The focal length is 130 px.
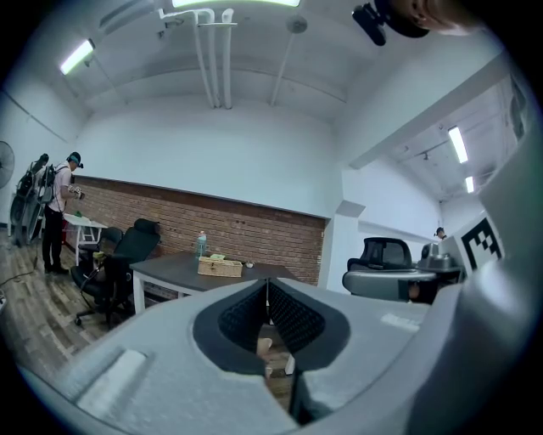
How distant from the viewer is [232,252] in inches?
55.93

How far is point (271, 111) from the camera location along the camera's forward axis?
166.8 centimetres

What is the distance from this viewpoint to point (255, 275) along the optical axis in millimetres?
989

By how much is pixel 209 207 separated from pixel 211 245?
0.44 meters

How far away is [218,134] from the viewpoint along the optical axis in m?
1.44

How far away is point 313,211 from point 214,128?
171.0cm

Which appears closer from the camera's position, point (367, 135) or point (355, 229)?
point (367, 135)

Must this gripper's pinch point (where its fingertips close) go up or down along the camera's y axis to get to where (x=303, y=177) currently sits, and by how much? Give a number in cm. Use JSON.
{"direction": "up", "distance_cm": 54.5}

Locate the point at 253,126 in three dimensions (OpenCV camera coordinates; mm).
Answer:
(-240, -1253, 1556)

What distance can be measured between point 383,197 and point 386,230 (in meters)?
0.59

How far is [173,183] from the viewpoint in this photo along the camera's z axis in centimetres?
125.8

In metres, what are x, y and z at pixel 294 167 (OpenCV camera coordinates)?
(0.314, -0.625, 1.575)

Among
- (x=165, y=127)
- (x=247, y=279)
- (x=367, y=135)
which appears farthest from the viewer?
(x=165, y=127)

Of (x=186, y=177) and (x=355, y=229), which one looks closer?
(x=186, y=177)

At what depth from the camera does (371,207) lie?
67.07 inches

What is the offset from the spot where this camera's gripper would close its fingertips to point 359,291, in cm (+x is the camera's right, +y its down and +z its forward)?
(8.6, 2.7, -0.2)

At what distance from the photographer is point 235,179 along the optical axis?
4.603 ft

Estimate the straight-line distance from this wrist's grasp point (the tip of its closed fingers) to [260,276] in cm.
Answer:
99.6

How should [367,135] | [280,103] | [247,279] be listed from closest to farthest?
[247,279]
[367,135]
[280,103]

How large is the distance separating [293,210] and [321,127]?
62.76 inches

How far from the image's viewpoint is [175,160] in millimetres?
1292

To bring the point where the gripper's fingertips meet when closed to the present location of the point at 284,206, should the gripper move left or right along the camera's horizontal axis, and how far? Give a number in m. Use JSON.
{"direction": "right", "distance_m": 0.157}

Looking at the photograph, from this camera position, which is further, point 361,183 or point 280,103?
point 280,103

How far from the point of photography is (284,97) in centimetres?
158.5

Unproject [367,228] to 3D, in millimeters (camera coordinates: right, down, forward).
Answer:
(1529, 202, 1722)

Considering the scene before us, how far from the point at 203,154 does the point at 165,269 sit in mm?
1323

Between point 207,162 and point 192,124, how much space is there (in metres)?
0.73
